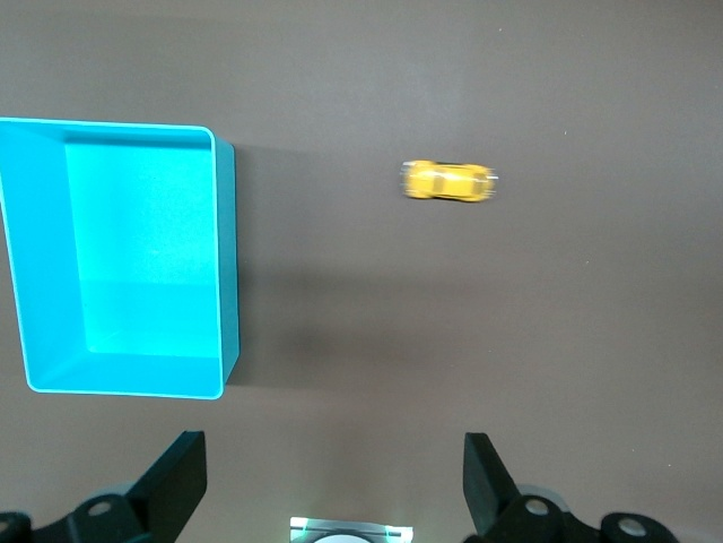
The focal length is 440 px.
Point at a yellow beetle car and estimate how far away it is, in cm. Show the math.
Pixel: (425, 178)
Opposite edges: (402, 178), (495, 184)
Apparent size = √((495 - 402)² + (184 - 178)²) = 93 px
Actual size ≈ 12.3 cm
Depth = focal length · actual size / apparent size = 440 · 12.3 / 93 = 58.2 cm
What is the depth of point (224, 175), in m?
0.517
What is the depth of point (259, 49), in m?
0.538
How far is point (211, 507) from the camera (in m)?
0.697
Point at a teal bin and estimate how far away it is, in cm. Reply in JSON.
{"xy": [119, 212], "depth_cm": 58.5}
